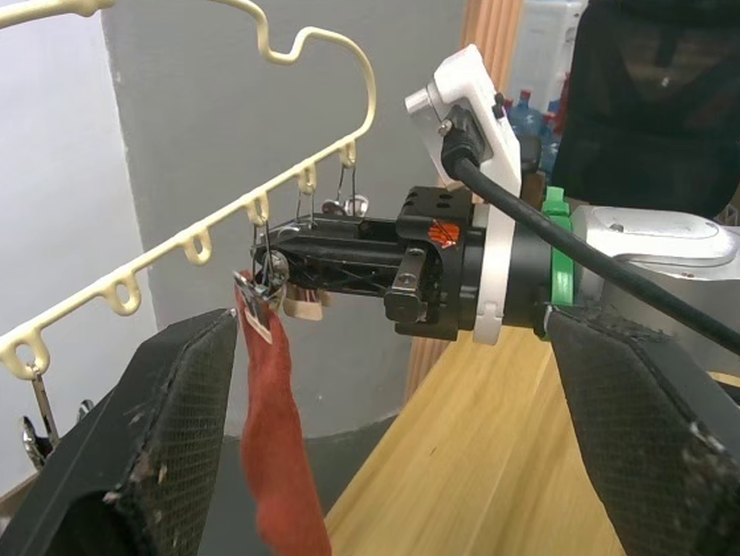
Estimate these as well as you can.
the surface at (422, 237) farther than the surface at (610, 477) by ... 11 cm.
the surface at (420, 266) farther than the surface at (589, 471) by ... 10 cm.
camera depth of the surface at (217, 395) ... 9 cm.
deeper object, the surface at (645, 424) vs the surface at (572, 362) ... The surface at (572, 362).
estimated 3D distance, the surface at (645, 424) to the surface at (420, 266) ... 12 cm.
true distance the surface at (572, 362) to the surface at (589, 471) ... 2 cm.
